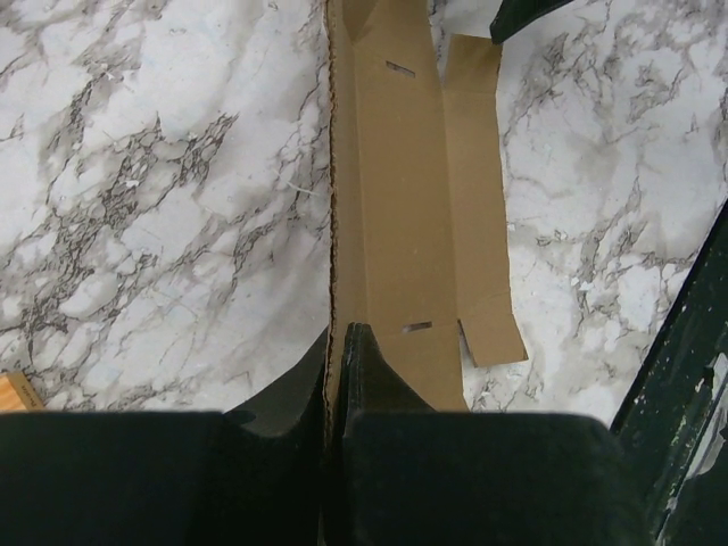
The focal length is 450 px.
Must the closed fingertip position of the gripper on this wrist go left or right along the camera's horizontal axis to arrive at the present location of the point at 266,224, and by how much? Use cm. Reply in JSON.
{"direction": "left", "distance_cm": 6.7}

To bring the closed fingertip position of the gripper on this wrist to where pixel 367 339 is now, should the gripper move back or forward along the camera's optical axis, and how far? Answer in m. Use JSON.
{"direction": "back", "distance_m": 0.023}

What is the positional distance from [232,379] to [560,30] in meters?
0.41

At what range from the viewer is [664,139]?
0.40 m

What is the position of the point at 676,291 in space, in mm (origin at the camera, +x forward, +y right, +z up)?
(375, 262, -11)

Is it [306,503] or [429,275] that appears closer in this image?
[306,503]

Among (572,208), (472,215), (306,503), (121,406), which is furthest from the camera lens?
(572,208)

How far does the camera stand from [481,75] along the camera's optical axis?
34.0 cm

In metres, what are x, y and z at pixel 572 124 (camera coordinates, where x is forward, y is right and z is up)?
(0.389, 0.180, 0.136)

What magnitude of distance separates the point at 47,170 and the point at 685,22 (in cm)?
57.6

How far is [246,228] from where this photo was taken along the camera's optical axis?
0.33m

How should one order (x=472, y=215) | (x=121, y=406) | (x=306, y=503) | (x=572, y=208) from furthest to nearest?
(x=572, y=208) → (x=472, y=215) → (x=121, y=406) → (x=306, y=503)

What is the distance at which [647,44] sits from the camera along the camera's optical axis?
41.9 cm

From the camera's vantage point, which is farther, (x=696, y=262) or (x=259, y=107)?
(x=696, y=262)

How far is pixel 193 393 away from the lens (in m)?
0.30

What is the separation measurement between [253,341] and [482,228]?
0.19 meters

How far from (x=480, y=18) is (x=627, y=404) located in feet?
1.15

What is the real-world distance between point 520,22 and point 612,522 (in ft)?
1.02

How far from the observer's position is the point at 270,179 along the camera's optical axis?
33.5 cm

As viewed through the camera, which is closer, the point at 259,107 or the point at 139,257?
the point at 139,257

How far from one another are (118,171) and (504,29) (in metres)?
0.28

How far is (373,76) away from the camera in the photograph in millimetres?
284

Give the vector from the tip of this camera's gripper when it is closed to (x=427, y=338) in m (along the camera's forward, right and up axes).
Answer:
(0.155, 0.047, -0.022)

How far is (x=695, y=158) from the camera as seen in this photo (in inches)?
15.91

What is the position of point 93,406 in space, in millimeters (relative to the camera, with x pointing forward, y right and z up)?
(288, -179, -83)

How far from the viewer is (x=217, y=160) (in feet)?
1.09

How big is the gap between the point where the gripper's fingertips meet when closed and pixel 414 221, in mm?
168
